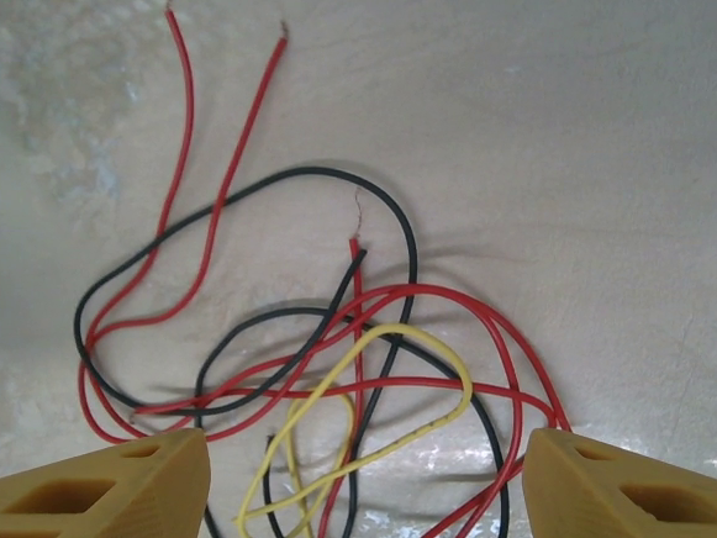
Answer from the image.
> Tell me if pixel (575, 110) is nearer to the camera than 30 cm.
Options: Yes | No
Yes
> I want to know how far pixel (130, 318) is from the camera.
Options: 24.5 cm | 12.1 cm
24.5 cm
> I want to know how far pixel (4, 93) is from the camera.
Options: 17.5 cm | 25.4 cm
25.4 cm
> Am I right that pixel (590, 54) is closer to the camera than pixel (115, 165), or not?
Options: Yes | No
Yes
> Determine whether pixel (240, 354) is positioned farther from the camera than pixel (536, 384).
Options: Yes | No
Yes
